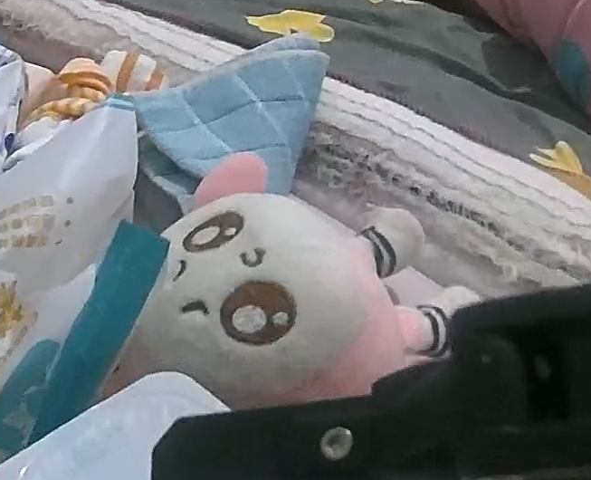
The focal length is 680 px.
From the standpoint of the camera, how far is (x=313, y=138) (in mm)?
366

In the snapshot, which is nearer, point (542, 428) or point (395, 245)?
point (542, 428)

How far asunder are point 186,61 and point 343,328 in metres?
0.268

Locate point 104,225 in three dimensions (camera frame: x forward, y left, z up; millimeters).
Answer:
(214, 61, 6)

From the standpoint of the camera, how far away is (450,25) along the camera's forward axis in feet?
1.920

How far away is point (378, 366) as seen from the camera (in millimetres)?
194

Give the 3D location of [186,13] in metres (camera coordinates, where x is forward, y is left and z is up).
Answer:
(0.469, 0.070, 0.166)

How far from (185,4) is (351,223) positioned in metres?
0.247

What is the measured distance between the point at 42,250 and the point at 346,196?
189 millimetres

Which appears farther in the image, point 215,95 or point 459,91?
point 459,91

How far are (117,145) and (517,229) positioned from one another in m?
0.188

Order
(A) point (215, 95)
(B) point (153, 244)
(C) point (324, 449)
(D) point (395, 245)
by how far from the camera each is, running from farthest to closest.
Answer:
(A) point (215, 95), (D) point (395, 245), (B) point (153, 244), (C) point (324, 449)

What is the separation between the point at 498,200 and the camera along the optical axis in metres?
0.325

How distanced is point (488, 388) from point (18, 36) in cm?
48.7

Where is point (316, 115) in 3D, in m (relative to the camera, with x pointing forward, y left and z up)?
(0.370, -0.013, 0.068)

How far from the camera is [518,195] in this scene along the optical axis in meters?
0.327

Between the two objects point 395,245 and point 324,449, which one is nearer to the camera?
point 324,449

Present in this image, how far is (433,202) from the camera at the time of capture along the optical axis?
1.087 feet

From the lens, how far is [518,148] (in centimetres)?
37.5

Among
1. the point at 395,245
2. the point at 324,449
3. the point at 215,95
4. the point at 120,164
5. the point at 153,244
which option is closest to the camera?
the point at 324,449

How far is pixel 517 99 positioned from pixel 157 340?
391 millimetres

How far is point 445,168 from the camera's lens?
1.116ft

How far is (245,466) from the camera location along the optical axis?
98mm
